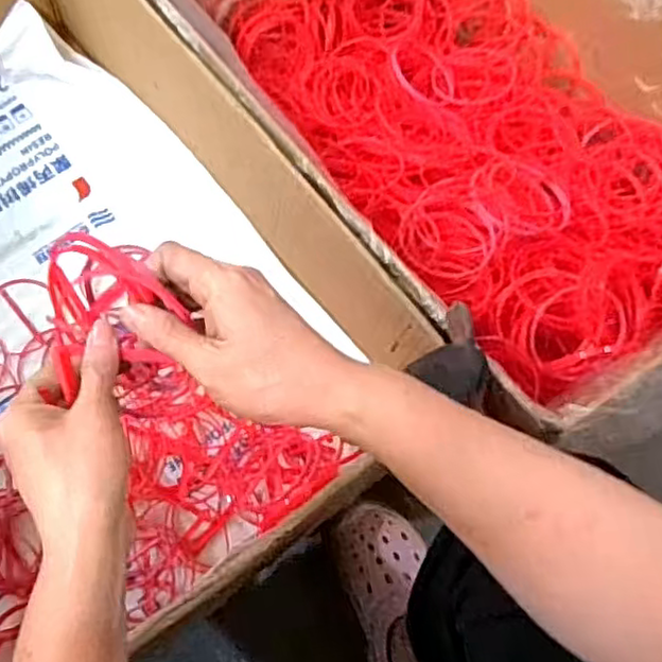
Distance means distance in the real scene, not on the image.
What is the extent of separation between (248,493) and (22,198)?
409 mm

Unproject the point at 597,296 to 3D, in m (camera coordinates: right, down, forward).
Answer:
(0.230, -0.029, 0.715)

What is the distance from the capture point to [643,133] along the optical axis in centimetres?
84.4

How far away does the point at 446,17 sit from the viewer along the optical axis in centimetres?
90.4

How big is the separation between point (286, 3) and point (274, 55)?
0.057 m

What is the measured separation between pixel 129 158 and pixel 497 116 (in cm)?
39.9

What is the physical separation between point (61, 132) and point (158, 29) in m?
0.205

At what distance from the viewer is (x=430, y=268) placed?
28.99 inches

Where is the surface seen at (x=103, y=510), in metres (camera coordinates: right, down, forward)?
(-0.107, 0.084, 0.313)

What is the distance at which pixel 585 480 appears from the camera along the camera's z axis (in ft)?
1.172

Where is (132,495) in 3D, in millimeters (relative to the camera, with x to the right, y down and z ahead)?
(-187, 154, 633)

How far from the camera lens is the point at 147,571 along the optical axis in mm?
623

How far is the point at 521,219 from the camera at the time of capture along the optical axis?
738 millimetres

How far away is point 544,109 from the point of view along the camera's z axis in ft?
2.829

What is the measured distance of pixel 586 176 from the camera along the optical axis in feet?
2.631

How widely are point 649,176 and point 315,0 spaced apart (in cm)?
40.7

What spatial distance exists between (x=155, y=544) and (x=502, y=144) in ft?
1.832

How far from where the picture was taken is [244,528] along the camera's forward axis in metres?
0.652

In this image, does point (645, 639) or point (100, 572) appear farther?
point (645, 639)
